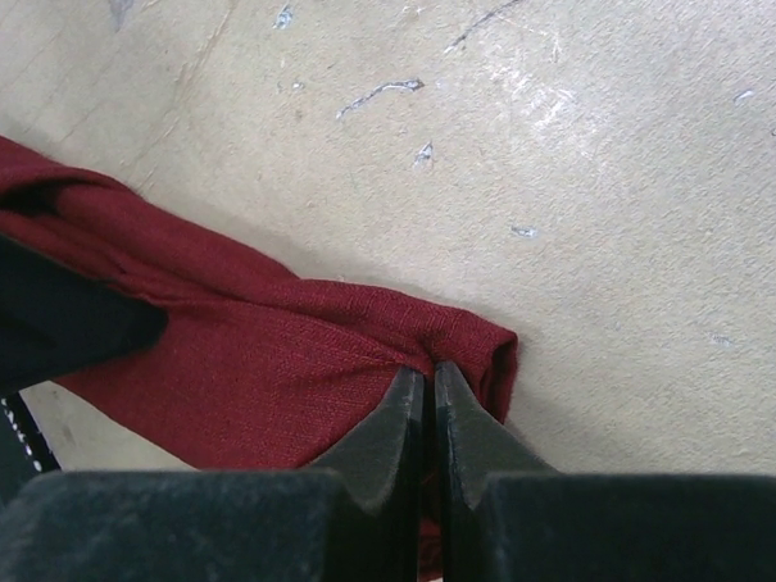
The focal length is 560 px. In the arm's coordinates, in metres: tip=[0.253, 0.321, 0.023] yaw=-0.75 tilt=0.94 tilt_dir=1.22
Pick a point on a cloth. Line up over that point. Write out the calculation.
Cloth: at (280, 353)
Where the gripper would land: (451, 367)
Gap right in the picture ≈ -0.052 m
Gap up in the picture ≈ 0.002 m
Picture right, in the arm's axes = (cos(yaw), sin(yaw)) = (cos(-0.75), sin(-0.75)) = (0.732, -0.682)
Picture up, in the arm's axes = (-sin(yaw), cos(yaw)) = (0.682, 0.732)
Move = gap right × picture right + gap up × picture up = -0.052 × (0.732, -0.682) + 0.002 × (0.682, 0.732) = (-0.037, 0.037) m
Goal = tip + move = (0.253, 0.321) + (-0.037, 0.037) = (0.216, 0.358) m
Length of the move = √((-0.037)² + 0.037²) = 0.052 m
Lined up before the move (within 0.02 m)? 0.052 ≥ 0.02, so no
